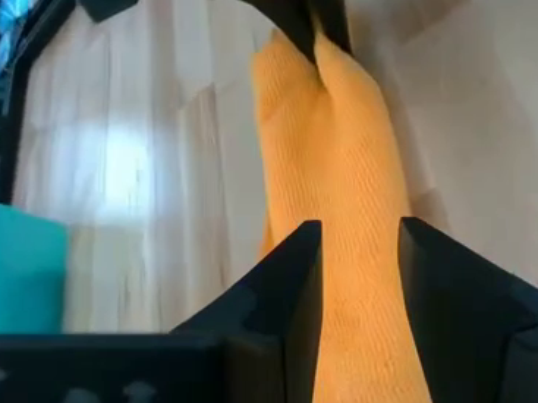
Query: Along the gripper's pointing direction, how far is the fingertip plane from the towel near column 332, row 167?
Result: 11 centimetres
